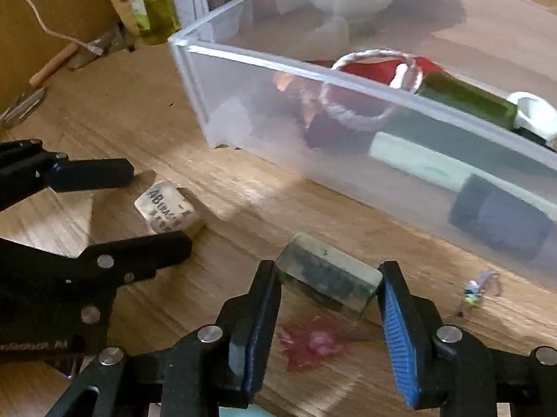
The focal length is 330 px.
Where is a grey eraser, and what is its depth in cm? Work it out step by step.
Location: (329, 277)
Opposite edges: (282, 251), (374, 297)
Apparent span = sqrt((374 - 282)**2 + (297 - 251)**2) = 103 px
True span ~ 3.5 cm
Depth = focal length * true span / apparent span = 330 * 3.5 / 103 = 11.2 cm
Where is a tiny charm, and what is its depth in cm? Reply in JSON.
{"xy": [478, 290], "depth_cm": 13.7}
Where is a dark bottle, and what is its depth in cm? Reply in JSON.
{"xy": [521, 225], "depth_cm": 11.7}
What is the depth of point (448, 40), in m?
0.224
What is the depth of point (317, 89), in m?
0.121
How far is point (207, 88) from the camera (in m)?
0.158
